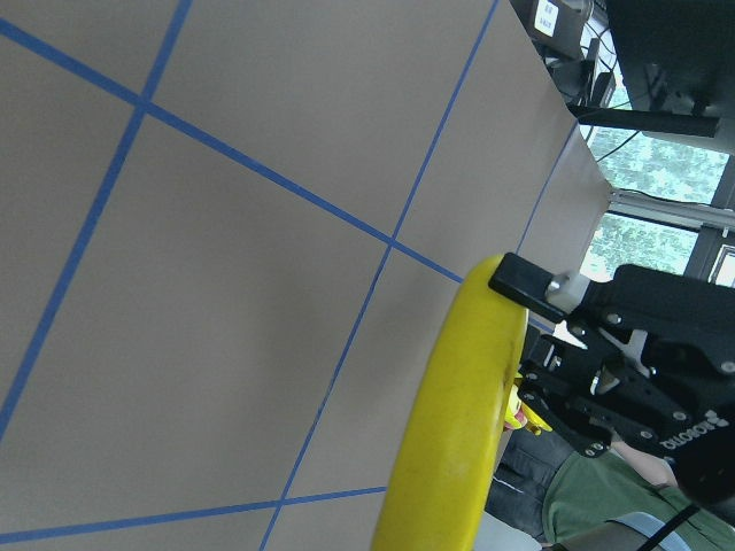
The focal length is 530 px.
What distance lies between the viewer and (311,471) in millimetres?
777

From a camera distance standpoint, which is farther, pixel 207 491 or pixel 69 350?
pixel 207 491

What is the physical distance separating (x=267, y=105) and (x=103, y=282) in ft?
0.751

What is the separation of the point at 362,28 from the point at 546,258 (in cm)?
75.5

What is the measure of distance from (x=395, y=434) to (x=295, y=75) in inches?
24.72

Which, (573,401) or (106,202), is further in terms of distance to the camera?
(106,202)

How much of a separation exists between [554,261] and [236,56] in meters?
0.932

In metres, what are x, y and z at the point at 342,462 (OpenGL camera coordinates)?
(-0.039, -0.288, -0.832)

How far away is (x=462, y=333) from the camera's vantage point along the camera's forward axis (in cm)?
25.7

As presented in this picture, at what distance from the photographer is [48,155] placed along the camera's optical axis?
0.402 meters

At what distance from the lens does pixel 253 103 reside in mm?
519

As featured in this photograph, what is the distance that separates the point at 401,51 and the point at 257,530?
2.146 feet

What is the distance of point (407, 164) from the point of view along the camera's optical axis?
72.4cm

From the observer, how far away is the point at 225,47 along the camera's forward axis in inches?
18.92

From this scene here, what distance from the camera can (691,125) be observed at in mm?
1059

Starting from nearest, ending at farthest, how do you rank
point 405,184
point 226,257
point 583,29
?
point 226,257, point 405,184, point 583,29

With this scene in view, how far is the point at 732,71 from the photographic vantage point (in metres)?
0.958

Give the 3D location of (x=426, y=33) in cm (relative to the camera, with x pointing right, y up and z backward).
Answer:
(7.4, 30.8, -67.1)

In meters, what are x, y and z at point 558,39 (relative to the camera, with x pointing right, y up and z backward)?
(0.363, 0.453, -1.012)

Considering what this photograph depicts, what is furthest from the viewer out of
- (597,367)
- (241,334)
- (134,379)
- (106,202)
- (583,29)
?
(583,29)

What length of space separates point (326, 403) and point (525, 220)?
55.3cm

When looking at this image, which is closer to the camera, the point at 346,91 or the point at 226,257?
the point at 226,257

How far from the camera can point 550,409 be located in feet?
0.951
